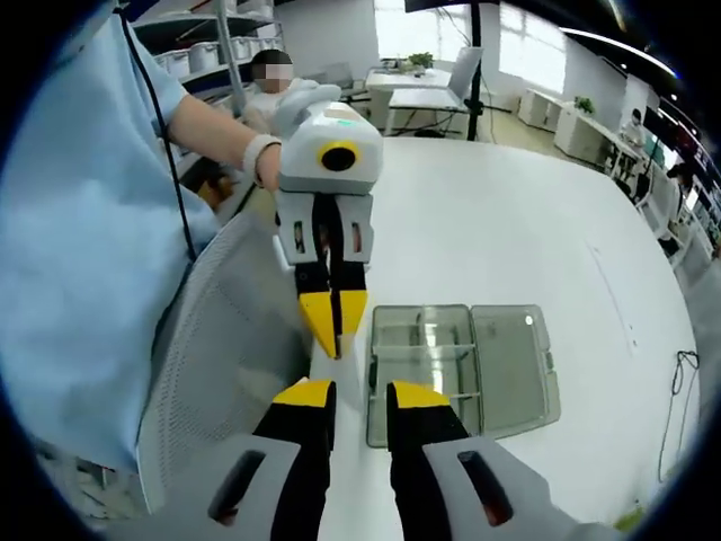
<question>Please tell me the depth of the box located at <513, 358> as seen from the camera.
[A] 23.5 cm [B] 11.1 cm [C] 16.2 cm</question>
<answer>[A] 23.5 cm</answer>
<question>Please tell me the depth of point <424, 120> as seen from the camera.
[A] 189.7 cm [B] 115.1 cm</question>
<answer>[A] 189.7 cm</answer>
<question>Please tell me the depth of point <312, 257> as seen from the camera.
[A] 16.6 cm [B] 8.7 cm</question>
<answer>[A] 16.6 cm</answer>
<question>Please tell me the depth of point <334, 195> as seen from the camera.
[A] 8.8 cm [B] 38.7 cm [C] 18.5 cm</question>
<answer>[C] 18.5 cm</answer>
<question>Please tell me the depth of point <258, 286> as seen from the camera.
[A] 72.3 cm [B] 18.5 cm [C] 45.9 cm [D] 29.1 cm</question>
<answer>[D] 29.1 cm</answer>
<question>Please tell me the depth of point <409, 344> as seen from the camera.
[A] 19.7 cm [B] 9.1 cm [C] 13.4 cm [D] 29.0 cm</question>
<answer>[D] 29.0 cm</answer>
